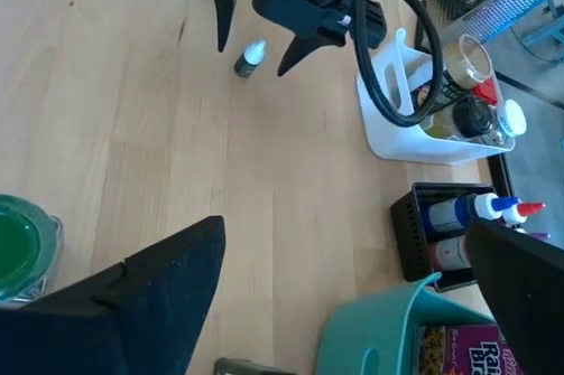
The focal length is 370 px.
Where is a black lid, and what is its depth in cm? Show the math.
Position in the image: (470, 112)
Edges: (466, 96), (478, 135)
Size in pixels = √((478 - 466)² + (135 - 96)²) = 41 px
Physical size ≈ 4.4 cm
Distance from the camera = focal length · physical size / size in pixels = 370 · 4.4 / 41 = 39.7 cm
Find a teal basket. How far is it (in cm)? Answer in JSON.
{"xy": [368, 337], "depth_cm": 26.3}
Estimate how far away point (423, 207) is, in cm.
43.9
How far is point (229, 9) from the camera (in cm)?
29.7
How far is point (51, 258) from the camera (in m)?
0.156
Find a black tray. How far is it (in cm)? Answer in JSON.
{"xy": [427, 194], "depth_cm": 41.6}
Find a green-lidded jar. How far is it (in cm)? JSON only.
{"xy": [9, 233], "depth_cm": 15.0}
